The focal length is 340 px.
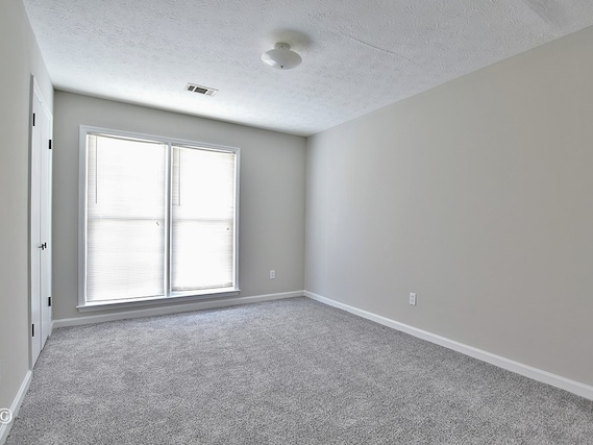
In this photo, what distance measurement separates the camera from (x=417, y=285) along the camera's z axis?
3547 mm

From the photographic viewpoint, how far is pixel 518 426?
1.95 m

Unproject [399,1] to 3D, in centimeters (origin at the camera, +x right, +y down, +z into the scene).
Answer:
(64, -137, 210)

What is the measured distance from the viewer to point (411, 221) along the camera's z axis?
362 centimetres

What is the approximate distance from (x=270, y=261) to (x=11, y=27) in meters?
3.77

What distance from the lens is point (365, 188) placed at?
4.27m

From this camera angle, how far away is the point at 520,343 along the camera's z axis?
2.65 m

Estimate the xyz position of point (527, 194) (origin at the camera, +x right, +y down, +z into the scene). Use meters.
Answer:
(1.81, -0.22, 2.62)

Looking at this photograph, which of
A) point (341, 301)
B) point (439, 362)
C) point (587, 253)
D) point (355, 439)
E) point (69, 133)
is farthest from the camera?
point (341, 301)

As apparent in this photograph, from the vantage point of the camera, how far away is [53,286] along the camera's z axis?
12.5 feet

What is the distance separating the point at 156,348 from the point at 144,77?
8.39ft

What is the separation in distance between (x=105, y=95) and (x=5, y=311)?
2719 mm

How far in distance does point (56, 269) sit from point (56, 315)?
499 millimetres

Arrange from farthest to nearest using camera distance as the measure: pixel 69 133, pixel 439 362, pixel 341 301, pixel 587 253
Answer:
pixel 341 301 → pixel 69 133 → pixel 439 362 → pixel 587 253

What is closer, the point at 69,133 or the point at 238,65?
the point at 238,65

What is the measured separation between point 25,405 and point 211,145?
3324mm

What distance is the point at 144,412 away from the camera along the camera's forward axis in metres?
2.15

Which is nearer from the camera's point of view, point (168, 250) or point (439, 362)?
point (439, 362)

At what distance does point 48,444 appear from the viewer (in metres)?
1.84

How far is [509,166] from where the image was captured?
2.75 m

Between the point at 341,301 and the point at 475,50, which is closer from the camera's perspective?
the point at 475,50

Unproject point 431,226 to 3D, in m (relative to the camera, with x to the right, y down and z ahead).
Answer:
(1.36, 0.04, 3.40)

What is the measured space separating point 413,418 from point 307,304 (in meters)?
2.89
